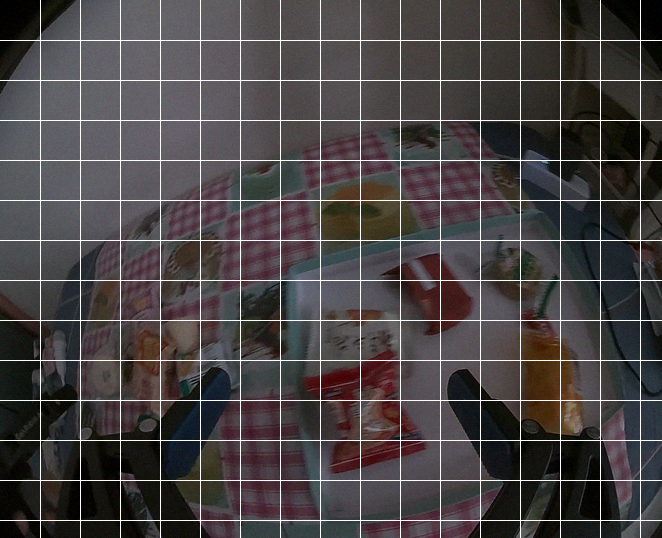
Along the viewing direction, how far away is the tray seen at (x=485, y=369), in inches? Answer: The tray seen at (x=485, y=369) sits about 7.1 in away.
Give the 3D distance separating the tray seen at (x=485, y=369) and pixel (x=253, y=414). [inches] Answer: Straight line: 8.2 in.
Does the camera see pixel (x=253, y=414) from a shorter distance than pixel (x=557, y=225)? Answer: Yes
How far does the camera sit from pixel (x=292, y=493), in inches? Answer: I'd say 6.2 in.
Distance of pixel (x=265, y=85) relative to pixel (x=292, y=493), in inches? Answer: I get 19.3 in.
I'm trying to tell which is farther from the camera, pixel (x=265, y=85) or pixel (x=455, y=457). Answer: Pixel (x=265, y=85) is more distant.
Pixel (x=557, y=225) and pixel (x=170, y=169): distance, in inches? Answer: Around 24.0 in.
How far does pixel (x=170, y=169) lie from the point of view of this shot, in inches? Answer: Roughly 15.4 in from the viewpoint.
